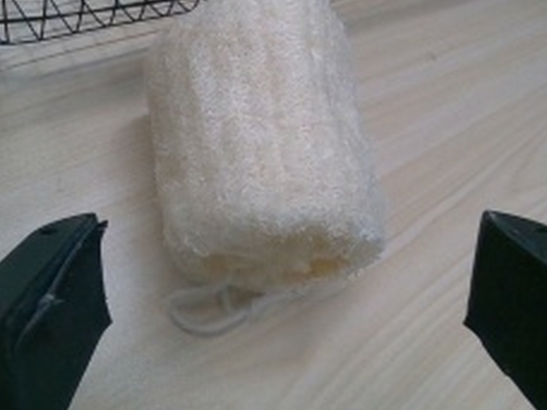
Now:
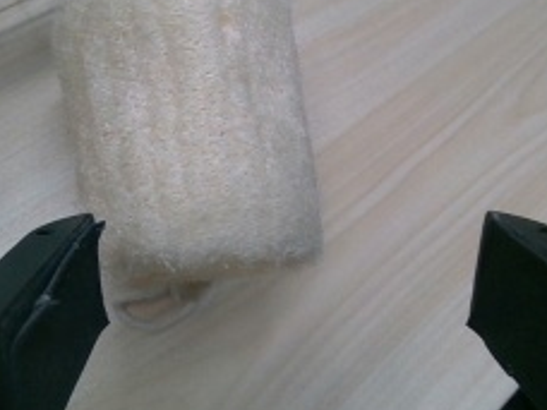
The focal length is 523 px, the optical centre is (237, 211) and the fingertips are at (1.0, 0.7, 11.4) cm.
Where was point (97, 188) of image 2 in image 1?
[198, 163]
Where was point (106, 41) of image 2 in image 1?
[212, 50]
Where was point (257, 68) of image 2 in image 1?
[333, 87]
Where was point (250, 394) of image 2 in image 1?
[296, 408]
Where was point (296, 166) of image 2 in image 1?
[366, 166]
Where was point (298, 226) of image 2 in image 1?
[372, 213]
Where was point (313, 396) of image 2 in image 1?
out of view
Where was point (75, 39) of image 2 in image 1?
[181, 49]
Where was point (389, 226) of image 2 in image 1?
[415, 267]
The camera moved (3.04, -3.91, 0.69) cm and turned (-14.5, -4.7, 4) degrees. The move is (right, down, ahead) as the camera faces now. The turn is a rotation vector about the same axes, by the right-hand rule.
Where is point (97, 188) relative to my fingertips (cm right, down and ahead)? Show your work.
Same point in image 1: (198, 163)
Lens distortion: small
Corrected for the turn = (198, 163) rotated by (14.5, 4.7, -4) degrees = (232, 25)
Disparity in y = 25 - 188 = -163 px
Pixels from centre = 25 - 211 = -186 px
Depth = (focal length * move down - pixels from centre * move ahead) / disparity = (523 * (-3.91) - (-186) * 0.69) / (-163) = (-2044.93 - (-128.34)) / (-163) = -1916.59 / (-163) = 11.8 cm
Right of the camera = (x - centre x) * depth / focal length = (97 - 237) * 11.8 / 523 = -3.2 cm
Down from the camera = (y - centre y) * depth / focal length = (188 - 211) * 11.8 / 523 = -0.5 cm
From the fingertips = (right, down, depth) - fingertips = (-3.2, -0.5, 11.8) - (1.0, 0.7, 11.4) = (-4.2, -1.2, 0.4) cm
Between the fingers? maybe
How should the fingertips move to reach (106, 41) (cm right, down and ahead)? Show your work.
Same point in image 1: (212, 50)
Lens distortion: small
Corrected for the turn = (212, 50) rotated by (14.5, 4.7, -4) degrees = (237, -109)
Disparity in y = -109 - 41 = -150 px
Pixels from centre = -109 - 211 = -320 px
Depth = (focal length * move down - pixels from centre * move ahead) / disparity = (523 * (-3.91) - (-320) * 0.69) / (-150) = (-2044.93 - (-220.8)) / (-150) = -1824.13 / (-150) = 12.2 cm
Right of the camera = (x - centre x) * depth / focal length = (106 - 237) * 12.2 / 523 = -3.1 cm
Down from the camera = (y - centre y) * depth / focal length = (41 - 211) * 12.2 / 523 = -4.0 cm
From the fingertips = (right, down, depth) - fingertips = (-3.1, -4.0, 12.2) - (1.0, 0.7, 11.4) = (-4.1, -4.7, 0.8) cm
Between the fingers? no
